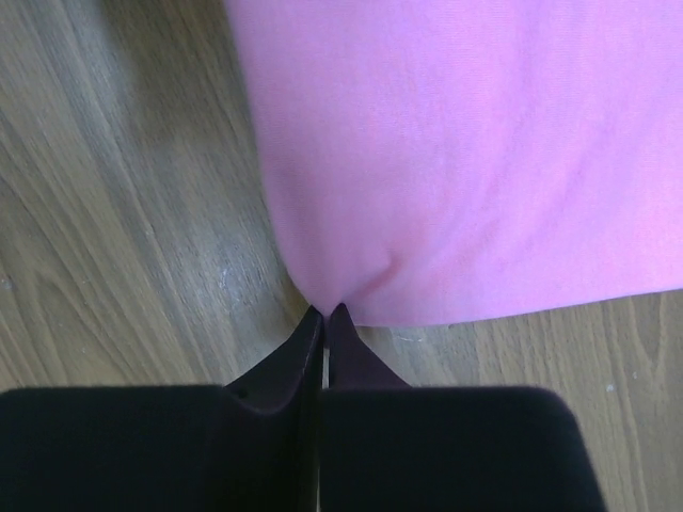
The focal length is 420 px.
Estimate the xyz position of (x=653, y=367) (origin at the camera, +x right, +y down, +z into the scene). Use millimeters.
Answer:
(125, 44, 167)

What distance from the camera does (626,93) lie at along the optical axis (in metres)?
0.129

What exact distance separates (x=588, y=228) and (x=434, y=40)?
0.081 metres

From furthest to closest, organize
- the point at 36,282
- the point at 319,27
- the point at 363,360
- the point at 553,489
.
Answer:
the point at 36,282 > the point at 319,27 > the point at 363,360 > the point at 553,489

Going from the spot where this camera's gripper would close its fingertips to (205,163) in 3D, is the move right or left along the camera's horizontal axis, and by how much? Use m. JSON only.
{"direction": "left", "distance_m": 0.040}

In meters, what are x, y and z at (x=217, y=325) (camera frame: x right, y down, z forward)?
(-0.046, 0.024, 0.153)

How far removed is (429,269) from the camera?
0.145 metres

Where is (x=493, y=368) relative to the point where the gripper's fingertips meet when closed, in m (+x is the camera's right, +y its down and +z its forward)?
(0.064, 0.023, 0.014)

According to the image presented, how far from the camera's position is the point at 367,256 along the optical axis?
14.4cm

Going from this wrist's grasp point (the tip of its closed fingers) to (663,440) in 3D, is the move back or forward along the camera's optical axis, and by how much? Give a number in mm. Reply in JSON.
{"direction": "forward", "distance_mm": 29}

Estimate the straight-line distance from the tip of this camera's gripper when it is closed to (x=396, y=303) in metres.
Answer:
0.024

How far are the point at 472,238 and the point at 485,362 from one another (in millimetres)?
53

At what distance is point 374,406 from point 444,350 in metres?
0.134

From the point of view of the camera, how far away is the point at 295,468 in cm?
7.3

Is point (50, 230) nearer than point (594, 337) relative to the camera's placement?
Yes

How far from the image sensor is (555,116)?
130 millimetres

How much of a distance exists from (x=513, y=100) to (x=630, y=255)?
71 mm

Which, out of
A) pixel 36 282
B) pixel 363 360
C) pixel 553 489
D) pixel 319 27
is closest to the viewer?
pixel 553 489

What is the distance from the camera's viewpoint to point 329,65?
0.125 meters

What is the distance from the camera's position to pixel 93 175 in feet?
0.448

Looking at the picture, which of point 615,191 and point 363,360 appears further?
point 615,191

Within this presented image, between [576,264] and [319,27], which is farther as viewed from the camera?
[576,264]

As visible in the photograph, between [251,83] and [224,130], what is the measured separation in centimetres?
1.7

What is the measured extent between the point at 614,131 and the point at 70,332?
198 millimetres

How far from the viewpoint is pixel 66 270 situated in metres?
0.145

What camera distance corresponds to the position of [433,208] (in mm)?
138

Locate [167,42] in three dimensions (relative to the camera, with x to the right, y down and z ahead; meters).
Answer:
(-0.054, -0.066, 0.127)
